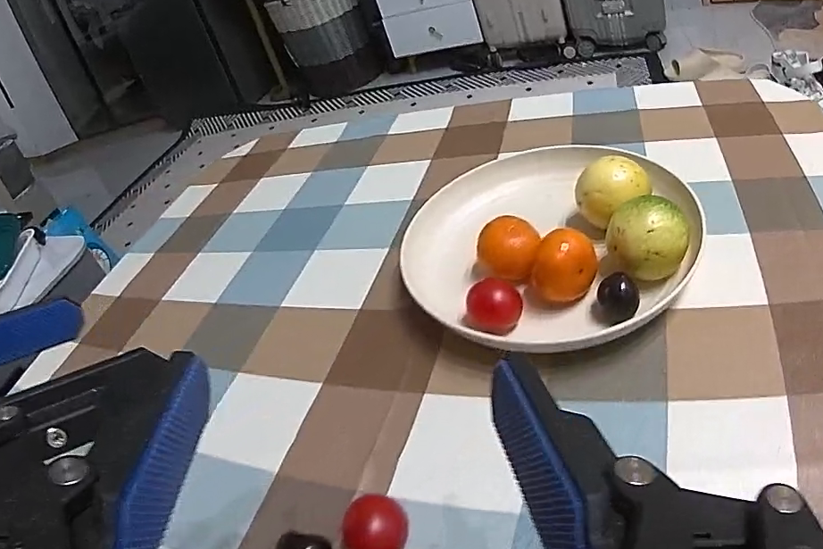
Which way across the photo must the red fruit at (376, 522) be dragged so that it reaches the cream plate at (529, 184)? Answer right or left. right
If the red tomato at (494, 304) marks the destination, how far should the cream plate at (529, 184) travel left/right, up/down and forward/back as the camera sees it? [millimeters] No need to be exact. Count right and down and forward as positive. -57, 74, -109
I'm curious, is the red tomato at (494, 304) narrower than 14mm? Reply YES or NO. NO
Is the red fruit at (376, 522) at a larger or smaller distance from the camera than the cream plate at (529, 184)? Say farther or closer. closer
